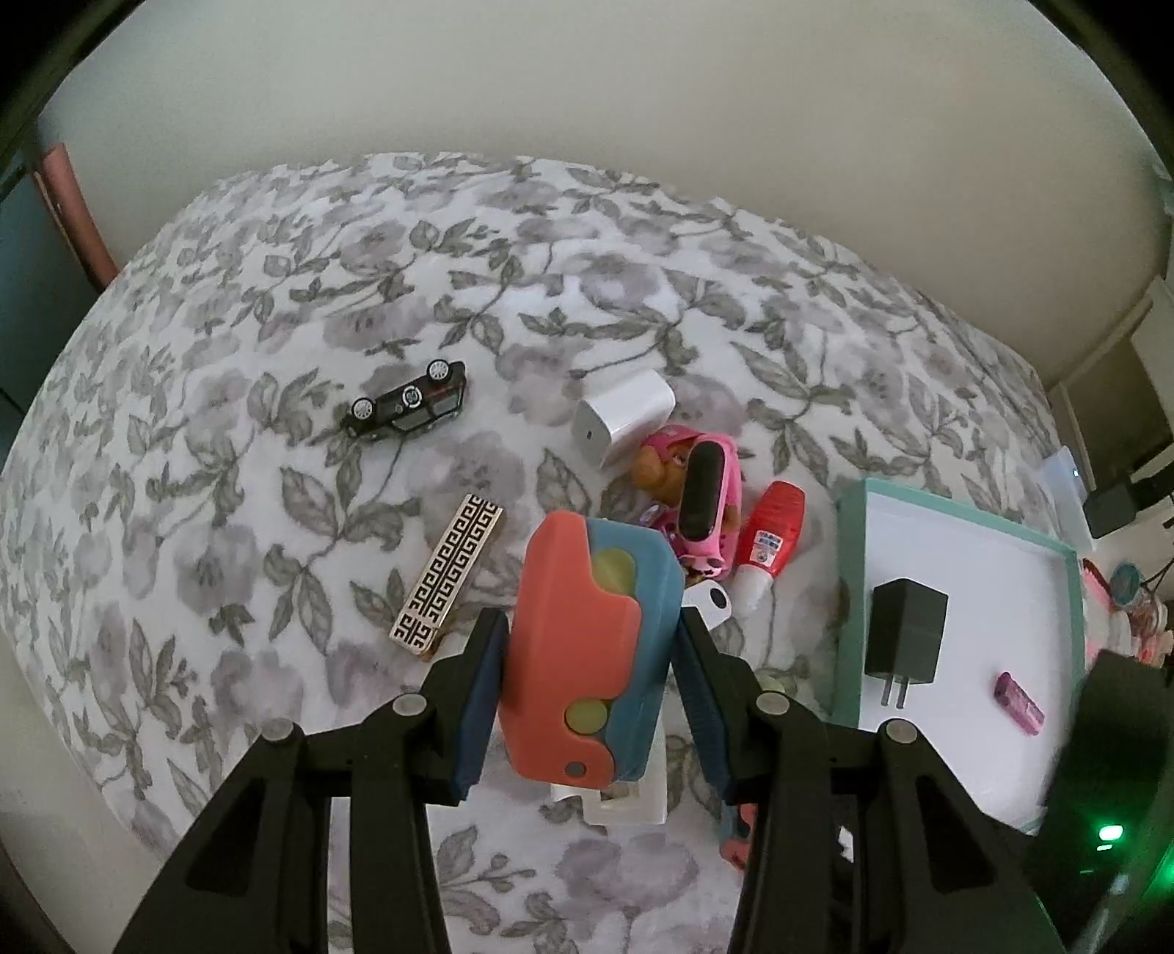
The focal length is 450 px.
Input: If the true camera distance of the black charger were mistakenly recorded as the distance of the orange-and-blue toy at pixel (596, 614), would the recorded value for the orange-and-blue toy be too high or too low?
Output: too high
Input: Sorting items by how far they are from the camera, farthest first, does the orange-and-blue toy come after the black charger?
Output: yes
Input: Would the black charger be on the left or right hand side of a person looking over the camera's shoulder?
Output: right
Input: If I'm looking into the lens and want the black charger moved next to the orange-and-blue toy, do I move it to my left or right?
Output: right
